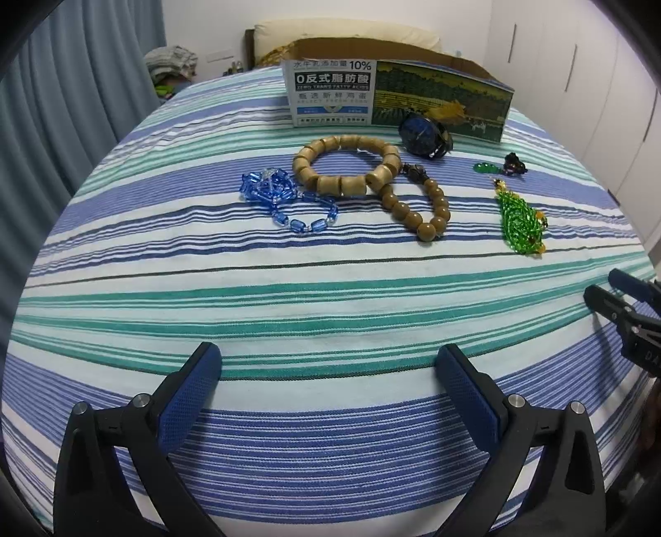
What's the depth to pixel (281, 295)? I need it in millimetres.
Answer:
126 mm
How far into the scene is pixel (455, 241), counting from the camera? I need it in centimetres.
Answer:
14.9 cm
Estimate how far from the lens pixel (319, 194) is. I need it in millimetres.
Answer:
169 mm
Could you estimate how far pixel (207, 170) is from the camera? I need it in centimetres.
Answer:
19.8 cm
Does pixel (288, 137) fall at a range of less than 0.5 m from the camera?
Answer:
yes
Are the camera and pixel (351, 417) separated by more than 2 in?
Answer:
yes
